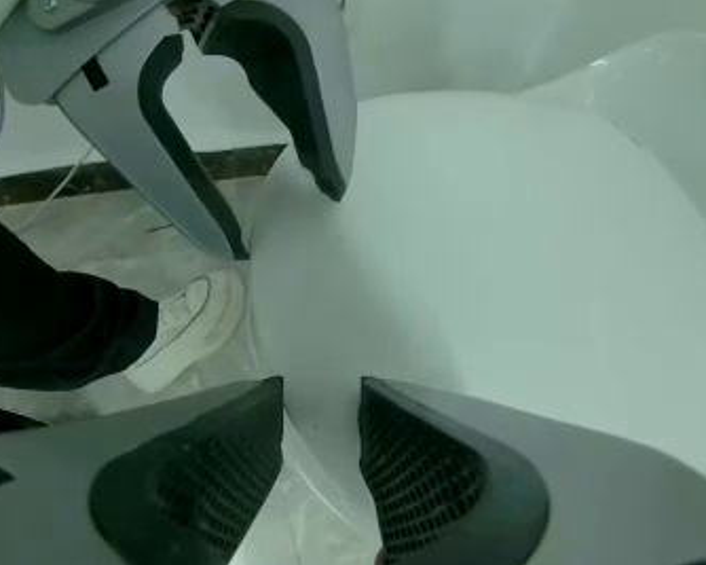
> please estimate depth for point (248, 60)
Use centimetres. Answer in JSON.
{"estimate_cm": 12}
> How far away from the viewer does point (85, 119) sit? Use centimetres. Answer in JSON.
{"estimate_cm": 7}
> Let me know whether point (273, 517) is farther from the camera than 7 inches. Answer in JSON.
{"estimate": true}
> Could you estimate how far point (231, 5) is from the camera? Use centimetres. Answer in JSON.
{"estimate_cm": 8}
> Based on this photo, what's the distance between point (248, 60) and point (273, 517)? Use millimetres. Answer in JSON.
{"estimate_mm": 561}
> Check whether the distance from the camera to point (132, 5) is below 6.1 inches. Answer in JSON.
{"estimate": true}
